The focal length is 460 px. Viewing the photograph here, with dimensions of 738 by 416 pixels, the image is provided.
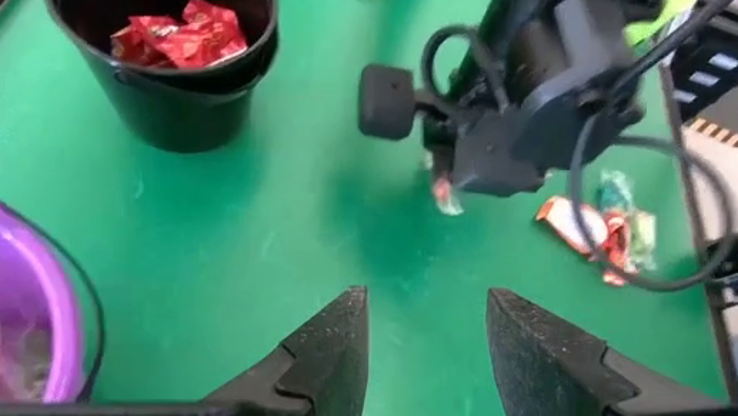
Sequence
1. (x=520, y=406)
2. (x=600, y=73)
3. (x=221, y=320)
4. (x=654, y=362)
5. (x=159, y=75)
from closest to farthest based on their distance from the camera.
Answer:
(x=520, y=406) < (x=600, y=73) < (x=159, y=75) < (x=221, y=320) < (x=654, y=362)

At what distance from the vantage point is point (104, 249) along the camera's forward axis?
346 mm

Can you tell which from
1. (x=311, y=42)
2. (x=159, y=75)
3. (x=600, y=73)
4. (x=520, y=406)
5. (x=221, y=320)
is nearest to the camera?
(x=520, y=406)

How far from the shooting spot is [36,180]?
35.8 centimetres

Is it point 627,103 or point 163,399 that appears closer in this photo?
point 627,103

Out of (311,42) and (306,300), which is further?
(311,42)

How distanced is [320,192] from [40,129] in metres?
0.226

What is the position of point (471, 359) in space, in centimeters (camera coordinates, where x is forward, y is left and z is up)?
(37.2, -8.5, -12.4)

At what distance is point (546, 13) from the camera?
245mm

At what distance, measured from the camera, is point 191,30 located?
14.53 inches

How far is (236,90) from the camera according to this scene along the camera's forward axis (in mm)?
337

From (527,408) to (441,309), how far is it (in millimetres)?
311

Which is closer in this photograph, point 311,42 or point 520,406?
point 520,406

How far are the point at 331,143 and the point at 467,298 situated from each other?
0.614ft

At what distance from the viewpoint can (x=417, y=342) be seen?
368mm

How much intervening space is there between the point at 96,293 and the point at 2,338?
0.060 metres

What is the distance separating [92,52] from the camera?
284 millimetres

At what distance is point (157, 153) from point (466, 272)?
281 mm

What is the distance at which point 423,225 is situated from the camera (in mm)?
420

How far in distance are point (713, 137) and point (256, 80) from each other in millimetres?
2329

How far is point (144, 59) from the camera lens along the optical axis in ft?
1.220

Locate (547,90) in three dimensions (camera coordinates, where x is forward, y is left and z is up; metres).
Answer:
(0.226, -0.088, 0.057)

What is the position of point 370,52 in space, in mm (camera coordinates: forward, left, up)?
(502, -2, 166)
